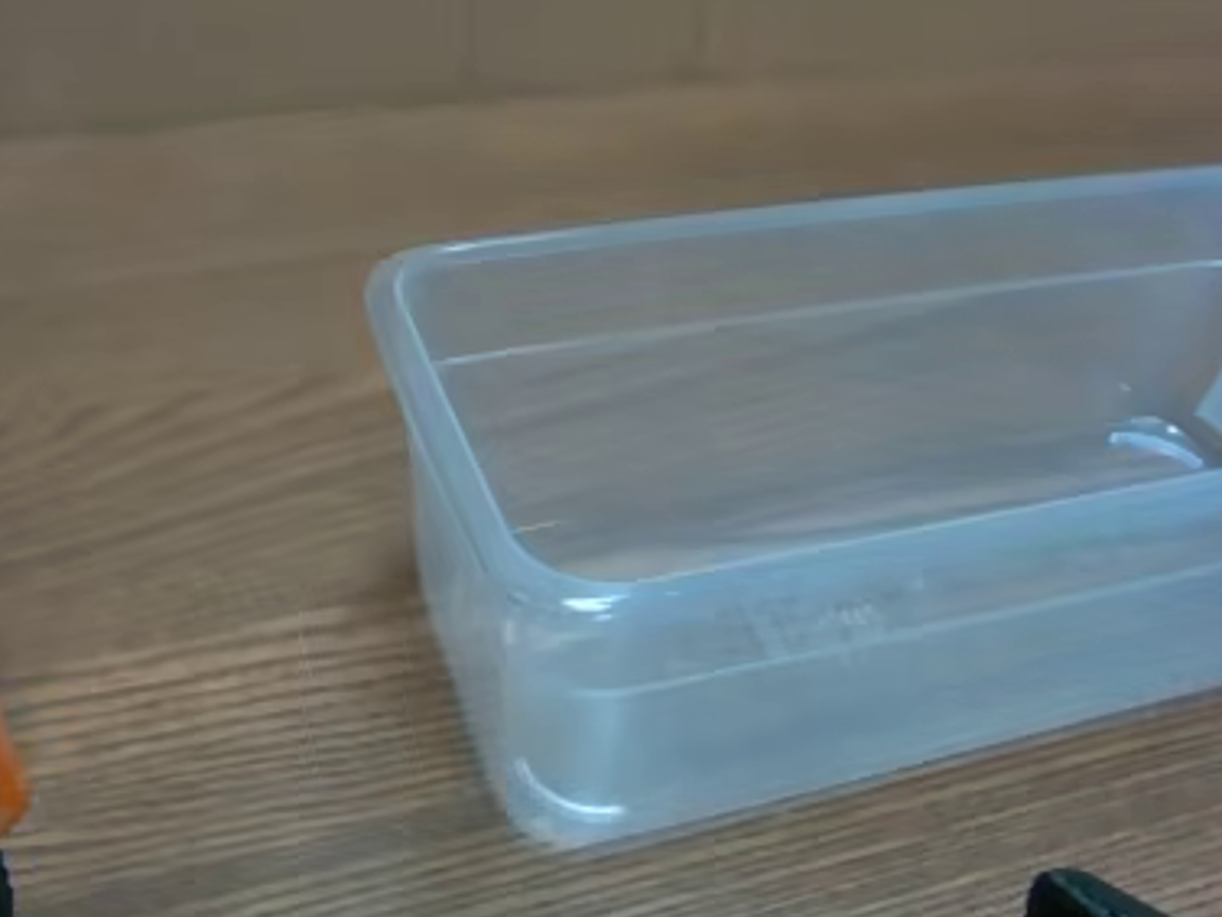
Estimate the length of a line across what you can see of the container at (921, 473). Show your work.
True size ≈ 15.8 cm
Edge pixels: (936, 193), (1039, 729)
Apparent size = √((1039 - 936)² + (729 - 193)²) = 546 px
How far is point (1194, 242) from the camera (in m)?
0.34
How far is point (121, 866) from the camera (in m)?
0.25
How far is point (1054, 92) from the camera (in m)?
0.66
